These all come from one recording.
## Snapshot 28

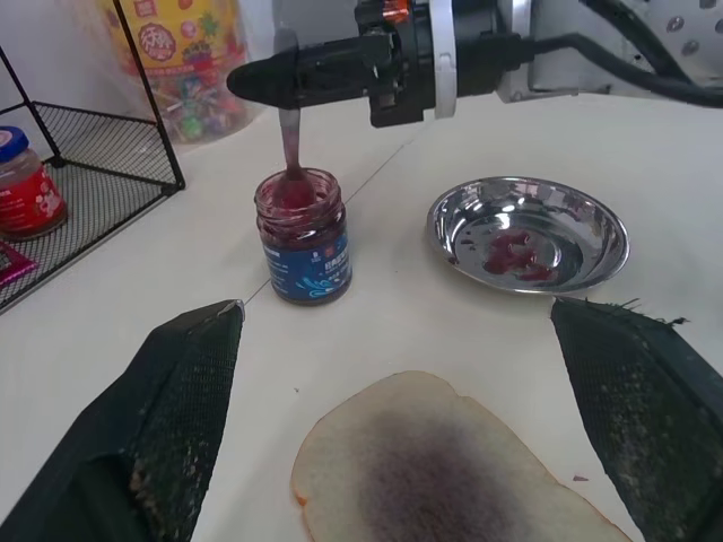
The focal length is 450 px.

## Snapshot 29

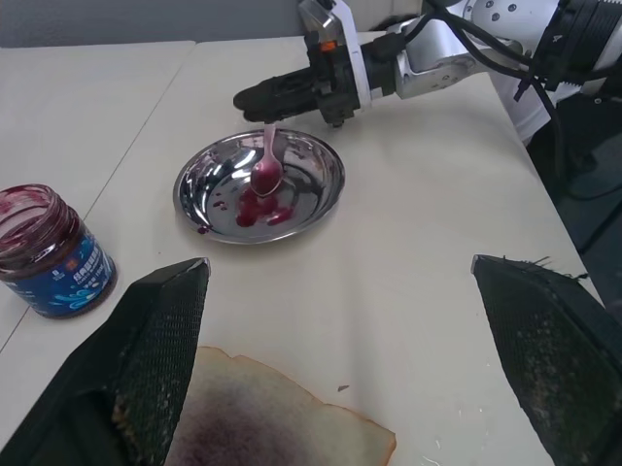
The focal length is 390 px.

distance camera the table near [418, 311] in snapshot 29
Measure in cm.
24.8
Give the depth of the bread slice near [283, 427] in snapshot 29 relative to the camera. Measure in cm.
19.5
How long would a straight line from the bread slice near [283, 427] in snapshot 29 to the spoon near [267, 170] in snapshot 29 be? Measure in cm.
20.8
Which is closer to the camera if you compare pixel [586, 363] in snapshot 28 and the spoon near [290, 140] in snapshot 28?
pixel [586, 363] in snapshot 28
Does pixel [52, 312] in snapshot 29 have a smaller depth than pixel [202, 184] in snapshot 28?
Yes.
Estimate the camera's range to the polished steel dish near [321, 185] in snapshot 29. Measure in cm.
32.1
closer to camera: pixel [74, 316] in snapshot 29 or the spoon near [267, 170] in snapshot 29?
pixel [74, 316] in snapshot 29
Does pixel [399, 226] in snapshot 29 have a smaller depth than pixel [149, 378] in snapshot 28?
No.
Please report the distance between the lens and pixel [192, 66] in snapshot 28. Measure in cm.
48.1
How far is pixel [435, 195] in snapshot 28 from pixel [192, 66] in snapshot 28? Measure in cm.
30.4
